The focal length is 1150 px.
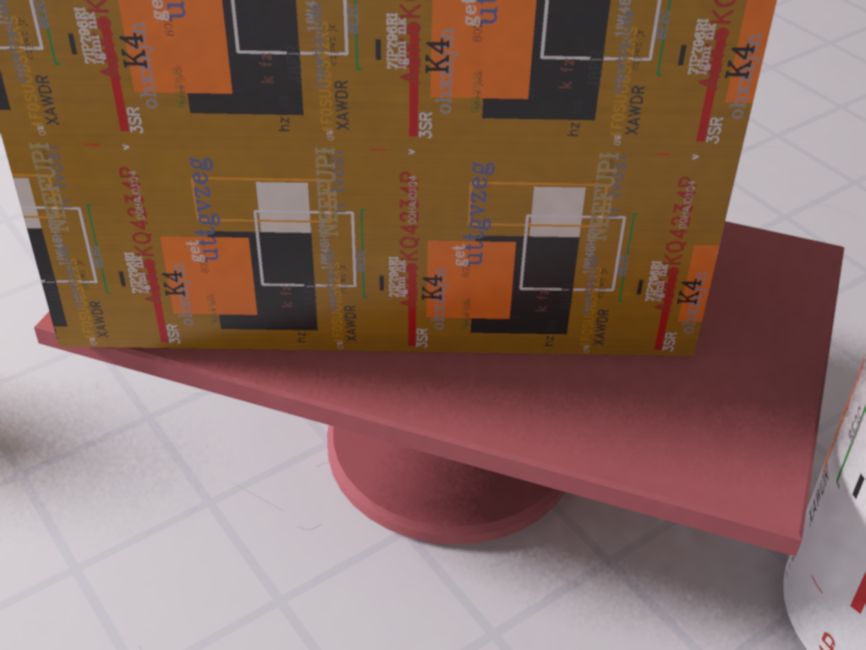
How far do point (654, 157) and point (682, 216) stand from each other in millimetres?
19

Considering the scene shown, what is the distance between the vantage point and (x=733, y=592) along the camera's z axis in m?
0.334

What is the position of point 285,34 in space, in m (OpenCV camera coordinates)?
(-0.031, -0.061, 0.243)

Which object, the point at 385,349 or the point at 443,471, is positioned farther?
the point at 443,471

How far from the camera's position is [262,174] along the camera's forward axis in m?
0.267

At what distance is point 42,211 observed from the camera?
0.900 feet

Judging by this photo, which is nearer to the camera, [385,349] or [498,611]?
[385,349]

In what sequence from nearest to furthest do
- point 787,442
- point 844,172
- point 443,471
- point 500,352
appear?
1. point 787,442
2. point 500,352
3. point 443,471
4. point 844,172

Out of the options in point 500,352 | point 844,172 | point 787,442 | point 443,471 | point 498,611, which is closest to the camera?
point 787,442

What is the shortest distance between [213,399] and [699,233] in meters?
0.183

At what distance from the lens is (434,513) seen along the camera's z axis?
0.344m

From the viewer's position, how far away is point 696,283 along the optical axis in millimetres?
289

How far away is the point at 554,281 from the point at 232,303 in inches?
3.22

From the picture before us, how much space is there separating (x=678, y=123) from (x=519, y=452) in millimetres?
86

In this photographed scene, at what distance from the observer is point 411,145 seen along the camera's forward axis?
26.2 cm

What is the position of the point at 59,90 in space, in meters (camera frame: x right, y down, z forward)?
(-0.082, -0.051, 0.252)

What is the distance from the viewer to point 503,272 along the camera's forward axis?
28.6cm

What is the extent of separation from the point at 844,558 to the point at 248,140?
0.581 ft

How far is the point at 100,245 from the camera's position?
28.1cm

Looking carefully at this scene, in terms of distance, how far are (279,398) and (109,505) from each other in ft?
0.300

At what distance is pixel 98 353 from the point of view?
0.309m

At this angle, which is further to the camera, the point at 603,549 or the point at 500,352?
the point at 603,549

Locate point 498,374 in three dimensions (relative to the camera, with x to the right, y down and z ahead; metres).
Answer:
(0.017, 0.013, 0.300)
